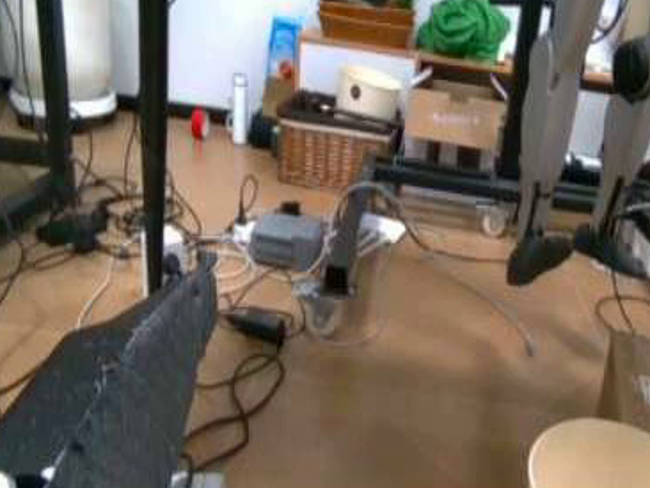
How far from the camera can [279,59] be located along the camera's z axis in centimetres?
250.8

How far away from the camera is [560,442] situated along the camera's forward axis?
66.1 centimetres

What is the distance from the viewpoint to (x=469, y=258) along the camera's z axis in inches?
70.03

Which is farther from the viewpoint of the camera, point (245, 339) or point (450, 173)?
point (450, 173)

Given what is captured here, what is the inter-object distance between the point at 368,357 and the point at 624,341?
21.93 inches

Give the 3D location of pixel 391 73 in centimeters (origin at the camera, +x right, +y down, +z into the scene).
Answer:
(27.0, -50.4, 226.3)

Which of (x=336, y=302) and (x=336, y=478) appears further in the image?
(x=336, y=302)

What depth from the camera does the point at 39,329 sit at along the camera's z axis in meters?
1.311

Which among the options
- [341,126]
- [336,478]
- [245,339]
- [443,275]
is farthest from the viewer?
[341,126]

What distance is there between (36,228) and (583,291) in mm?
1590

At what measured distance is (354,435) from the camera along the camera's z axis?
107.5 cm

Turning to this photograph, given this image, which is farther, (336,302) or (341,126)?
(341,126)

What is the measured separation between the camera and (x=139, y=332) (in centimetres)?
9.8

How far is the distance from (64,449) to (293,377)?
3.814 ft

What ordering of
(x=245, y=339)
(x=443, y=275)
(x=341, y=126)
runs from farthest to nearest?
(x=341, y=126), (x=443, y=275), (x=245, y=339)

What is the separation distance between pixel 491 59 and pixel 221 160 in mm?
1134

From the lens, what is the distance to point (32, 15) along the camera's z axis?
2.341m

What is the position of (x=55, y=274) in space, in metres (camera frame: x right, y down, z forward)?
(-0.660, 0.058, 1.512)

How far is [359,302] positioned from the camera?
150.6 cm

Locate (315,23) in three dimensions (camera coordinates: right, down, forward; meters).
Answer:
(-0.033, -0.744, 2.638)

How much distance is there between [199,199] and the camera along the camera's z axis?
2023 millimetres

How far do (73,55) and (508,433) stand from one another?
82.13 inches

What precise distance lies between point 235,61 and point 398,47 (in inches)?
32.79
